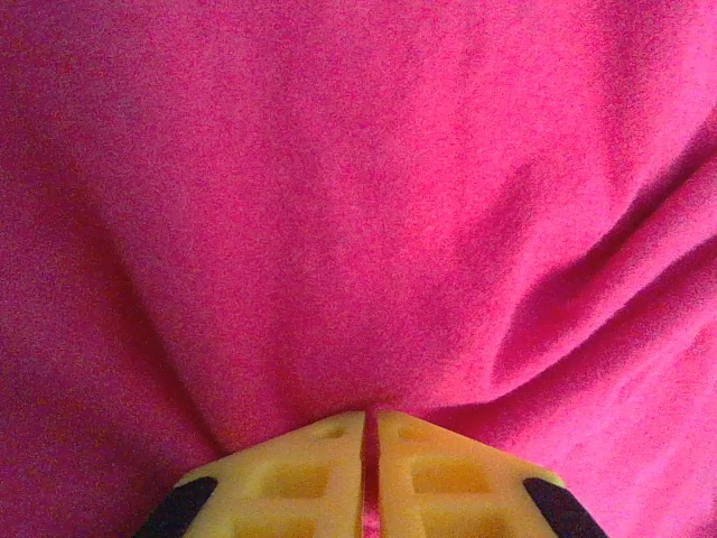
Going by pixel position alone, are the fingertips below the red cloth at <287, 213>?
Yes.
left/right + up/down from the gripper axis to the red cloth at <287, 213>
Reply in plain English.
The offset is 0.013 metres left and 0.050 metres up.
